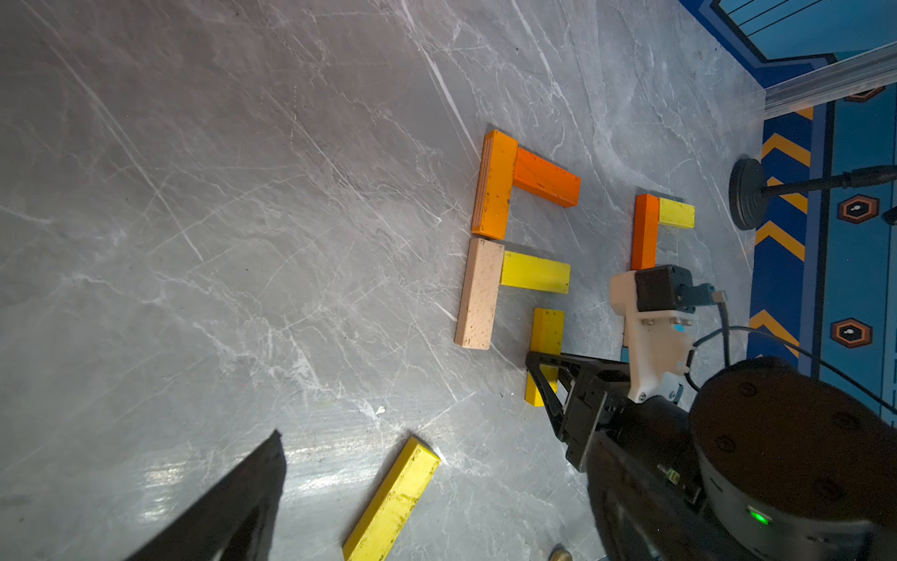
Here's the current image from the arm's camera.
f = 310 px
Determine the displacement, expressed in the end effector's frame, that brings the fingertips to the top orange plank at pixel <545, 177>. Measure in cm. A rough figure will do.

It's 10cm right, 3cm up and 25cm forward.

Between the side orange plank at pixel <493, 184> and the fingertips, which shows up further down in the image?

The fingertips are further down in the image.

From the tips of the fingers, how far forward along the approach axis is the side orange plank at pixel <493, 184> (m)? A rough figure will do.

About 0.22m.

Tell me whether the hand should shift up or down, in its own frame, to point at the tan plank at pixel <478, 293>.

Move down.

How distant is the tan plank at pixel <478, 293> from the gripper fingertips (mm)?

182mm, roughly.

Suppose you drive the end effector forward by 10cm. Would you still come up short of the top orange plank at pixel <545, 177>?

Yes

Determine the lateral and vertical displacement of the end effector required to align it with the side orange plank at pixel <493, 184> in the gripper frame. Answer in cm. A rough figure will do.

Move the gripper 5cm right and 3cm up.

